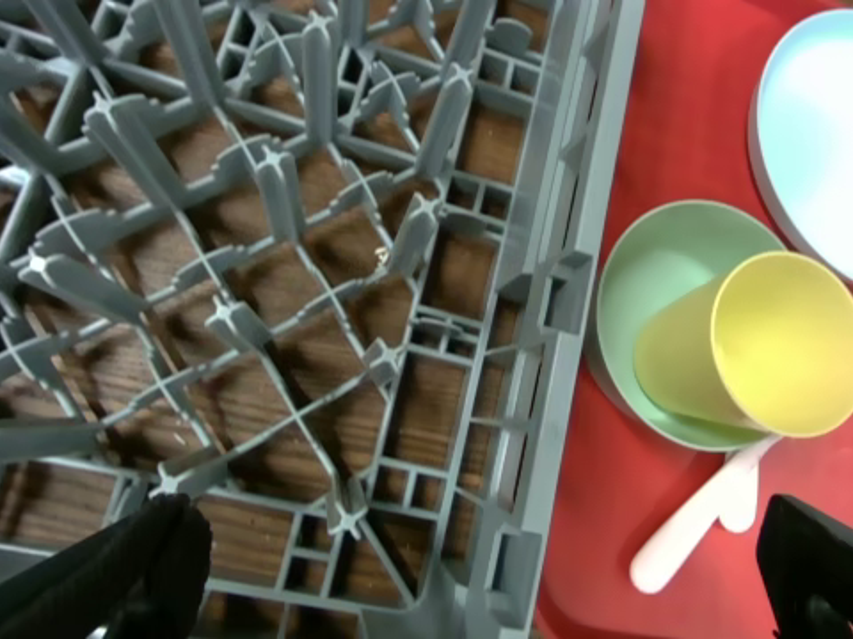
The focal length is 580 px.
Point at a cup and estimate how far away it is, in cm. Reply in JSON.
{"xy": [754, 348], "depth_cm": 27.6}
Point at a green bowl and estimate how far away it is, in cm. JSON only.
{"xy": [686, 242], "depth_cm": 30.3}
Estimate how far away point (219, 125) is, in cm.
27.3
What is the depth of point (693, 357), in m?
0.23
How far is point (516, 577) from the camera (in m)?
0.19
